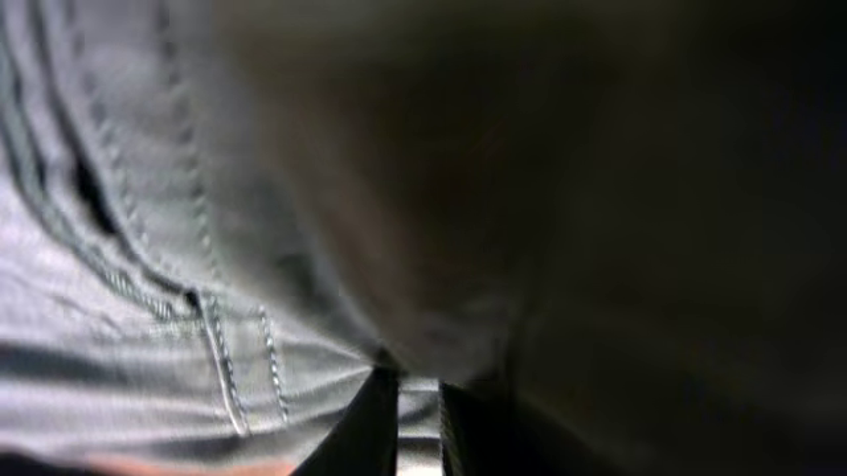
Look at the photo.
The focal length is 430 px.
Prompt: My fingers need to get to the stitched grey cloth located at column 187, row 345. Left or right, up or down, forward or back, by how much each?
Response: Estimate: 57 mm left, 3 mm up and 12 mm forward.

